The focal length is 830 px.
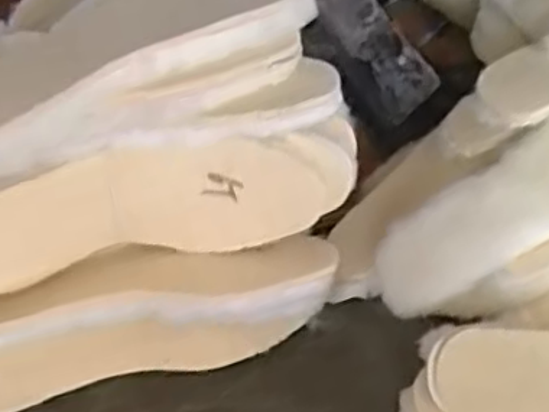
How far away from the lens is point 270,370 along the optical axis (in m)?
0.638

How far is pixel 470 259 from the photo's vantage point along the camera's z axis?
0.606m

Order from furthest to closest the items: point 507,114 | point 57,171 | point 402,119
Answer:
point 402,119 → point 507,114 → point 57,171

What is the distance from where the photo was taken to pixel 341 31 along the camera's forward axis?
0.897 m

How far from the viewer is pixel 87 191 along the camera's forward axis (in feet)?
1.840

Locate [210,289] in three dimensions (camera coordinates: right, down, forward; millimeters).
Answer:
(-44, 58, 575)

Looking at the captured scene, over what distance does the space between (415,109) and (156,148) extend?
0.324 m

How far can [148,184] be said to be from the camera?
56.5 cm

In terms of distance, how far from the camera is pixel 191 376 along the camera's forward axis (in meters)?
0.630

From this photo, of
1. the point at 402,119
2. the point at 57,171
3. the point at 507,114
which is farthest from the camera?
the point at 402,119

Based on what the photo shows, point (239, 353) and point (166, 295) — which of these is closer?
point (166, 295)

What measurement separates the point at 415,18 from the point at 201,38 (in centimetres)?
36.7

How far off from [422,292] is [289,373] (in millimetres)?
119

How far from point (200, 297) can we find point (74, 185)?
0.114m

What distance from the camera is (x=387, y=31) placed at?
85.1 cm

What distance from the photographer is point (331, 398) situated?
2.056 ft

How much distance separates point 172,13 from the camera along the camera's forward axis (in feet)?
1.768

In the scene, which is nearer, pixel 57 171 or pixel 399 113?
pixel 57 171

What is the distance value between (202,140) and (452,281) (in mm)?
211

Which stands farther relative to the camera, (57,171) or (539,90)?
(539,90)

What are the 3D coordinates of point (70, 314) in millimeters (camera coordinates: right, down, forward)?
(-139, 73, 565)

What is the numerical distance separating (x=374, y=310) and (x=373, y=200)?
100 mm

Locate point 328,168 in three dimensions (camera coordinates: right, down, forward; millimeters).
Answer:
(38, -26, 582)
